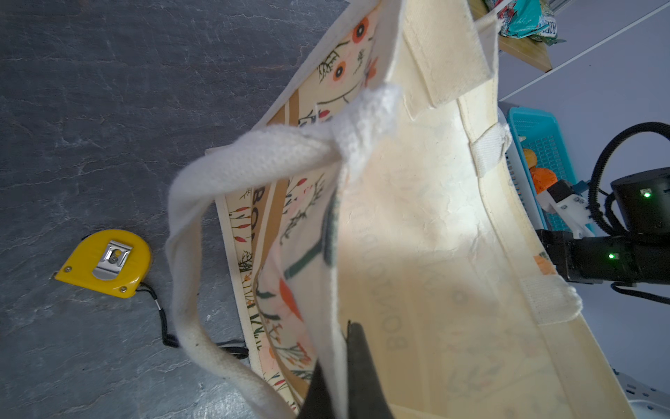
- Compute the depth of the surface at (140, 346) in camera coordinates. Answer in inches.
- ~9.3 in
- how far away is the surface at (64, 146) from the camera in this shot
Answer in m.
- ~0.241 m
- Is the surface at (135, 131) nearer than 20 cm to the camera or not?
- no
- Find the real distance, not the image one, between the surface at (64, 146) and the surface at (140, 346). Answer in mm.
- ~206 mm
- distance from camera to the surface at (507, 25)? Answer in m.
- ~0.396 m
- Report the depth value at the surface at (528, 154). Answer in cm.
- ~62.3 cm
